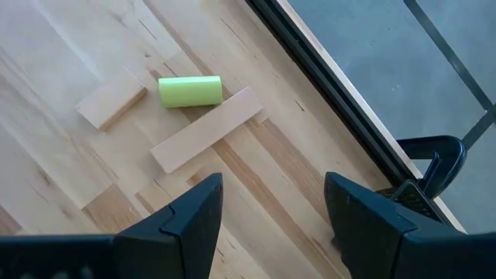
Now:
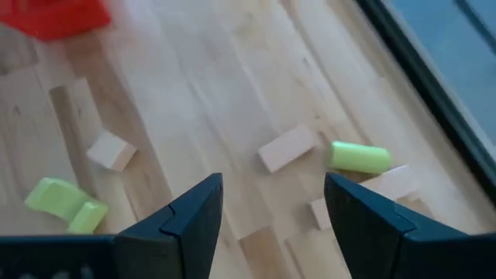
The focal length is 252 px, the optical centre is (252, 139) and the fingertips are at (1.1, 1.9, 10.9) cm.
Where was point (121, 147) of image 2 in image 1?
out of view
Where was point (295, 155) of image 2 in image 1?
[123, 103]
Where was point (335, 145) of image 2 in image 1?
[161, 83]
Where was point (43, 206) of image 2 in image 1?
out of view
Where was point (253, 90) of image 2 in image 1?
[60, 37]
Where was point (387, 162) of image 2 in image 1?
[220, 88]
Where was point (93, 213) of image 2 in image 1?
out of view
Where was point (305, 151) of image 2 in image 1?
[134, 96]
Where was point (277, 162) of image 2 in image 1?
[103, 115]
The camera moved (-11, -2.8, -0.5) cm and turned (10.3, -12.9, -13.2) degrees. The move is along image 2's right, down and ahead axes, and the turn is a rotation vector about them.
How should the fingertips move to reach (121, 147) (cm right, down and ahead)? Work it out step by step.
Match in image 1: out of view, so can't triangulate
Depth ≈ 25.3 cm
Right of the camera = (x − centre x) × depth ÷ focal length = (121 − 252) × 25.3 ÷ 252 = -13.2 cm
Down from the camera = (y − centre y) × depth ÷ focal length = (147 − 139) × 25.3 ÷ 252 = 0.8 cm
From the fingertips = (right, down, depth) − fingertips = (-13.2, 0.8, 25.3) − (1.1, 1.9, 10.9) = (-14.3, -1.1, 14.4) cm
Between the fingers? no
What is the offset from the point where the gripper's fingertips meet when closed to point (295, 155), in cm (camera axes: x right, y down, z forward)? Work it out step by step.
Match in image 1: (123, 103)
Lens distortion: small
Corrected for the turn = (123, 103) rotated by (-10.3, 12.9, 13.2) degrees = (195, 130)
Shift in x = 195 − 295 = -100 px
Pixels from centre = 195 − 252 = -57 px
Depth = (focal length × move right − pixels from centre × move ahead) ÷ shift = (252 × (-11) − (-57) × (-0.5)) ÷ (-100) = (-2772 − 28.5) ÷ (-100) = -2800.5 ÷ (-100) = 28.0 cm
Right of the camera = (x − centre x) × depth ÷ focal length = (295 − 252) × 28.0 ÷ 252 = 4.8 cm
Down from the camera = (y − centre y) × depth ÷ focal length = (155 − 139) × 28.0 ÷ 252 = 1.8 cm
From the fingertips = (right, down, depth) − fingertips = (4.8, 1.8, 28.0) − (1.1, 1.9, 10.9) = (3.7, -0.1, 17.1) cm
Between the fingers? no
